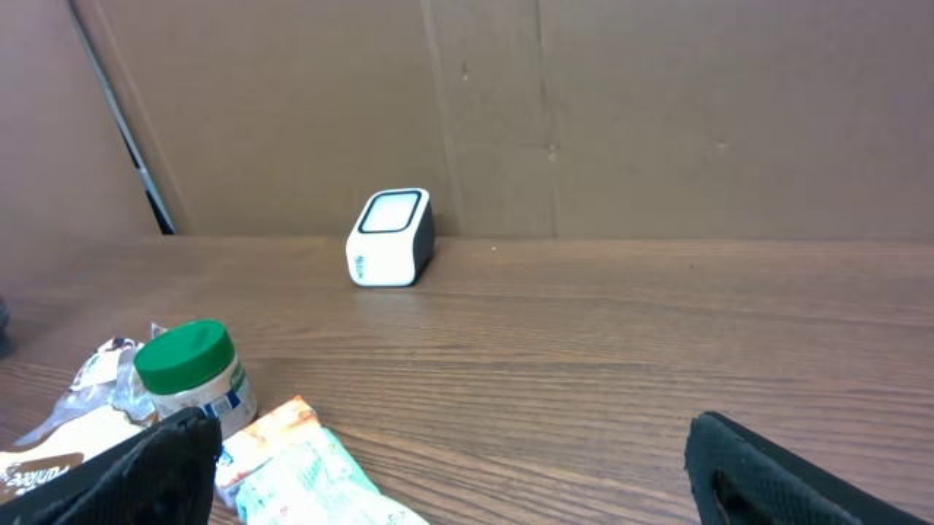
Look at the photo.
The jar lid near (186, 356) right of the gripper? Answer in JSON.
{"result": false}
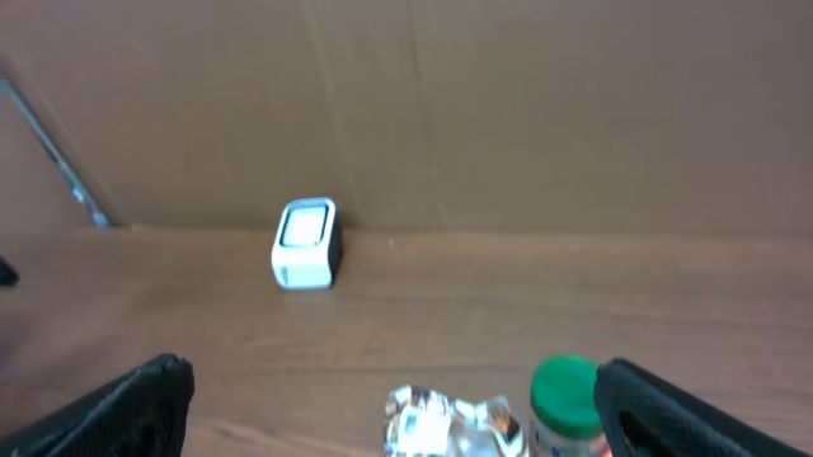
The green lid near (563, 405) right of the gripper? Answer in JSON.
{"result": true}
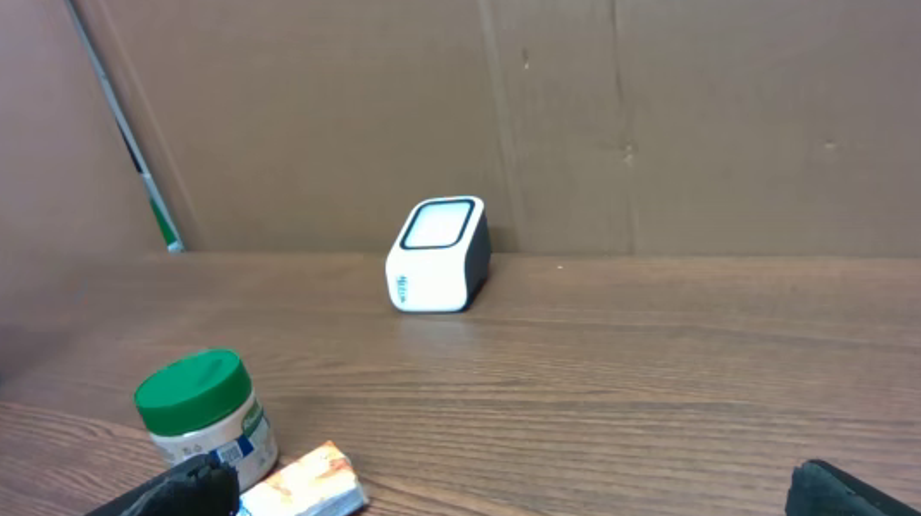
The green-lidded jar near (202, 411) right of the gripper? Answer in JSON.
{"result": false}
